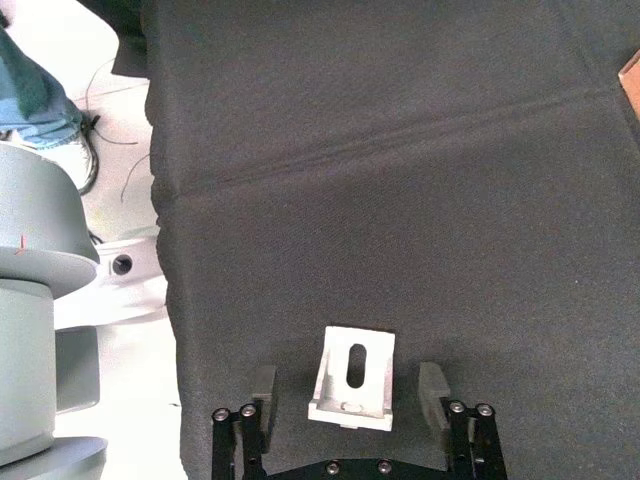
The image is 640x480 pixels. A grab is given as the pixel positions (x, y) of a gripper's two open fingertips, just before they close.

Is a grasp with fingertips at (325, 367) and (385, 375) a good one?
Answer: No

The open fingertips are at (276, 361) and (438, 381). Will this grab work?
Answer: Yes

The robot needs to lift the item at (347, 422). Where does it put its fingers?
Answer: [[298, 361], [414, 379]]

